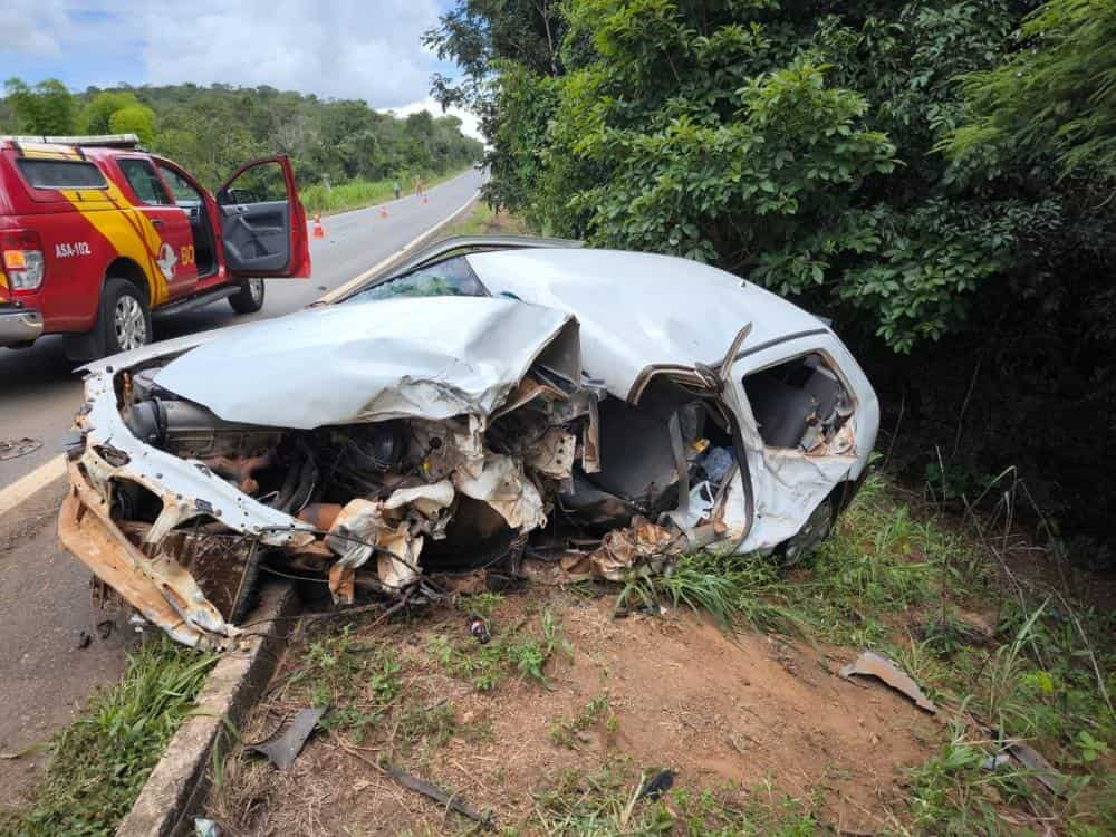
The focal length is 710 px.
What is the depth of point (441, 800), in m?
2.047
